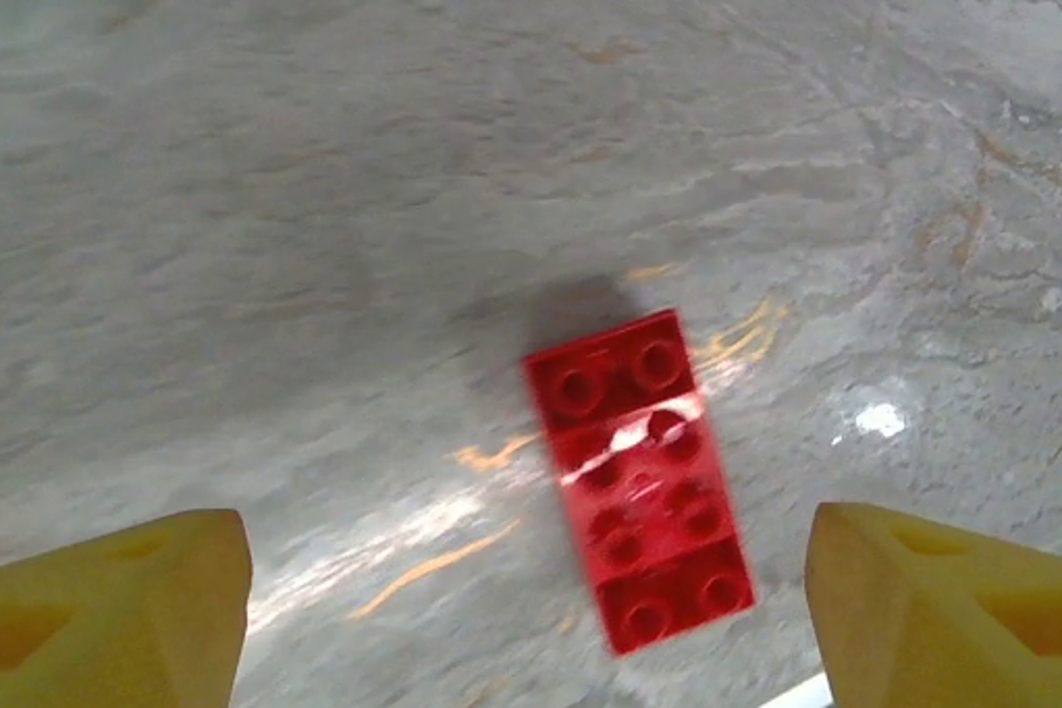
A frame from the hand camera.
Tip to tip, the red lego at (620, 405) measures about 6.1 cm.
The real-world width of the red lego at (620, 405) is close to 3.1 cm.
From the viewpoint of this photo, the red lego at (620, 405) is 15.7 cm away.
